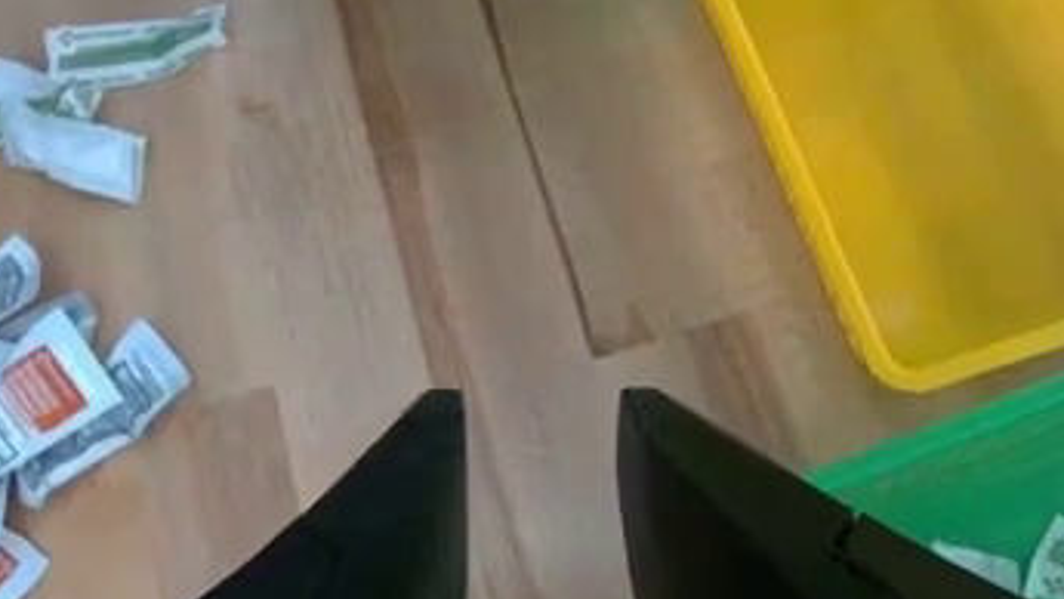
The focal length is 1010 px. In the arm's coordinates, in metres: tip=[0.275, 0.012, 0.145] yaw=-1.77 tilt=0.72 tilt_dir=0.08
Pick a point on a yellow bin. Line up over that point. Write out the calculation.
Yellow bin: at (1059, 32)
Spot straight below the gripper: (654, 537)
Error right in the image ≈ 0.115 m
Error up in the image ≈ 0.129 m
Image right, in the arm's axes = (cos(yaw), sin(yaw)) = (cos(-1.77), sin(-1.77)) = (-0.198, -0.980)
Image up, in the arm's axes = (-sin(yaw), cos(yaw)) = (0.980, -0.198)
Move = error right × image right + error up × image up = 0.115 × (-0.198, -0.980) + 0.129 × (0.980, -0.198) = (0.104, -0.138) m
Target = tip + move = (0.275, 0.012) + (0.104, -0.138) = (0.379, -0.126) m
Distance to move = √(0.104² + (-0.138)²) = 0.173 m
Lined up already (within 0.02 m)? 0.173 ≥ 0.02, so no
